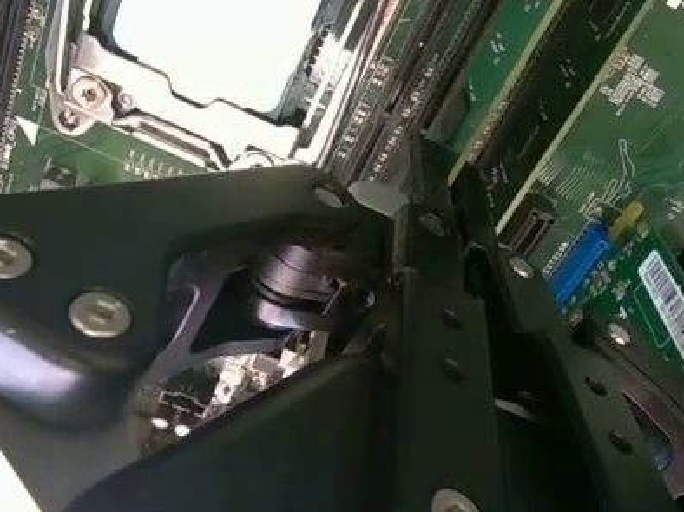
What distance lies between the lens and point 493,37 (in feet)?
0.518

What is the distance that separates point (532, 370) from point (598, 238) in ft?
0.302

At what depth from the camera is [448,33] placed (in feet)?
0.531

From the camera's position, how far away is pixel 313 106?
173mm

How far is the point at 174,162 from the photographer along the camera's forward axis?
0.625ft

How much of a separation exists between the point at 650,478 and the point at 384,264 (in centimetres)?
5.4

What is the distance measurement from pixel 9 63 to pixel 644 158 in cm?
16.7

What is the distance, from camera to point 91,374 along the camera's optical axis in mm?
71

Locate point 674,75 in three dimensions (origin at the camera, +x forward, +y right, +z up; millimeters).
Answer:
(163, 82, 45)

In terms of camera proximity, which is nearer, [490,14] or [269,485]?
[269,485]

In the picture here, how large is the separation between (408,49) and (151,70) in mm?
64

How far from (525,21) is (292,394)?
0.345 feet

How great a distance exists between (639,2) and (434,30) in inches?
1.97

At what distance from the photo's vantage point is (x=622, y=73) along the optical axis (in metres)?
0.164

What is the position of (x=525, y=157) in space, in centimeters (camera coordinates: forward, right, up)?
(15.3, 4.2, 2.2)

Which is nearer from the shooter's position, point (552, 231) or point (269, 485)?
point (269, 485)

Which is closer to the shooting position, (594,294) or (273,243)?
(273,243)

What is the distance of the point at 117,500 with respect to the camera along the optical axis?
63mm

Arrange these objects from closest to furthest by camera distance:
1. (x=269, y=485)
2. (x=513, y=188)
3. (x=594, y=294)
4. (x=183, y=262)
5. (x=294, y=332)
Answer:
1. (x=269, y=485)
2. (x=183, y=262)
3. (x=294, y=332)
4. (x=513, y=188)
5. (x=594, y=294)

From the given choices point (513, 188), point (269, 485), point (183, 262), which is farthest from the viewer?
point (513, 188)

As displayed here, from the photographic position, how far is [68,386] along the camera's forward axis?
0.071 m

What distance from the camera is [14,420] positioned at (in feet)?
0.239

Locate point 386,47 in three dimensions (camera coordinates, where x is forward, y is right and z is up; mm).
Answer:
(165, 11, 51)
